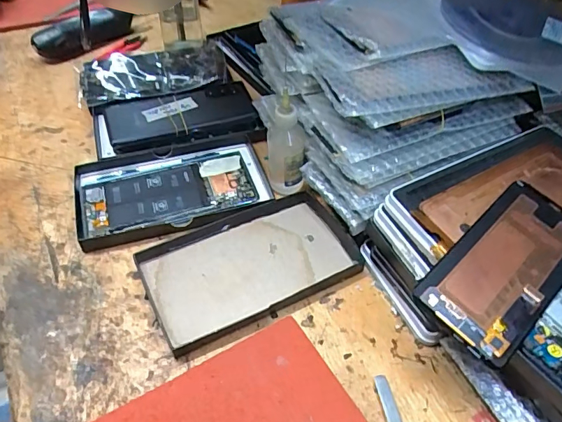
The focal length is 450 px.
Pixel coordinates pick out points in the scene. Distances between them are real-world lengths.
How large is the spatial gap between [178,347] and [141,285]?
7.5cm

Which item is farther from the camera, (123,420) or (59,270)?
(59,270)

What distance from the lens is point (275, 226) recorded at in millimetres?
420

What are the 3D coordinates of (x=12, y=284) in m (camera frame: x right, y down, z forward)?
(-0.220, 0.060, 0.369)

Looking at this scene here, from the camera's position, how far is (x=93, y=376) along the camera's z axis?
0.323 meters

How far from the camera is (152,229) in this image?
40.3cm

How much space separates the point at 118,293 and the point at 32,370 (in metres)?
0.080

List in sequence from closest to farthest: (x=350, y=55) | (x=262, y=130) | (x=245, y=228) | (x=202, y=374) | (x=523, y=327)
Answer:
(x=523, y=327) < (x=202, y=374) < (x=350, y=55) < (x=245, y=228) < (x=262, y=130)

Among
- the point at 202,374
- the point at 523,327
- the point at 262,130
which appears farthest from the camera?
the point at 262,130

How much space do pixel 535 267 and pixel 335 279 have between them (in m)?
0.145

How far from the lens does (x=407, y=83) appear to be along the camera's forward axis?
1.110 feet

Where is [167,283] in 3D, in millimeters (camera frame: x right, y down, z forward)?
(-94, 60, 373)

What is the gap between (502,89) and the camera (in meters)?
0.356

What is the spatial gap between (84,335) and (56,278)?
6.4 centimetres

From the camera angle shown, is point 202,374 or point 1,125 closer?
point 202,374

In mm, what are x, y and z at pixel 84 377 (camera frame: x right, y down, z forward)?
(-141, 119, 322)

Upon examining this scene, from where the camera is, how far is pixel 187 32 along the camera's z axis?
61.9 cm

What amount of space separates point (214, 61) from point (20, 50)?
0.835ft

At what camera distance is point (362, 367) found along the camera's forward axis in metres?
0.331

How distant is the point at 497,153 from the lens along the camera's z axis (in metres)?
0.366

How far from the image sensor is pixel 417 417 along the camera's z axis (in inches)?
12.09

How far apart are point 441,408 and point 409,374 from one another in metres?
0.030

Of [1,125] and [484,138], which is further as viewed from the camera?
[1,125]
